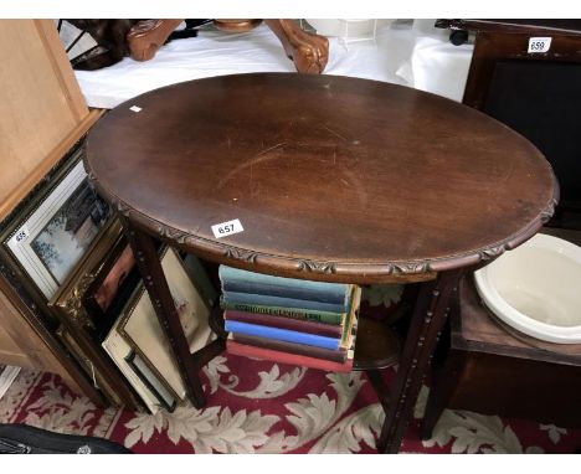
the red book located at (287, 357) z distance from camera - 119.0 cm
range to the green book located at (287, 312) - 111.3 cm
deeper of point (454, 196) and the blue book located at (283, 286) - The blue book located at (283, 286)
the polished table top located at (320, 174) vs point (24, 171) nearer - The polished table top located at (320, 174)
